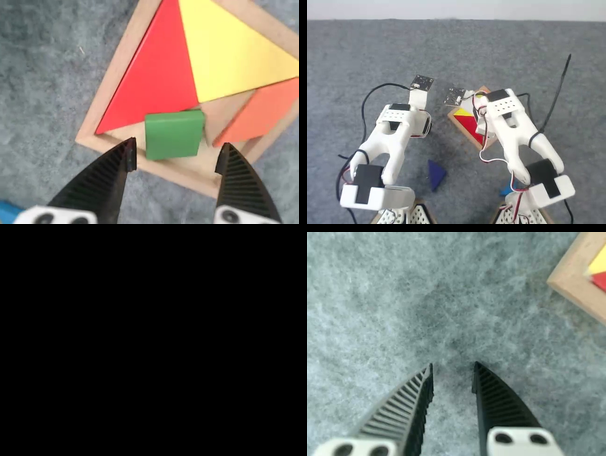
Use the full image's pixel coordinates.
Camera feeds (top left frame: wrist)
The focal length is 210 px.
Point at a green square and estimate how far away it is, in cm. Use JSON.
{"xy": [173, 134], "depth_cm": 13.7}
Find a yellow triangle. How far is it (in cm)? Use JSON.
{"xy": [229, 51], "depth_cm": 12.0}
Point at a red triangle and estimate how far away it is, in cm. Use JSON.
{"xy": [154, 88], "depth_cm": 12.8}
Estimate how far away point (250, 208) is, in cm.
7.9
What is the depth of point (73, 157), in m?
0.154
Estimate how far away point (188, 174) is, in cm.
16.0
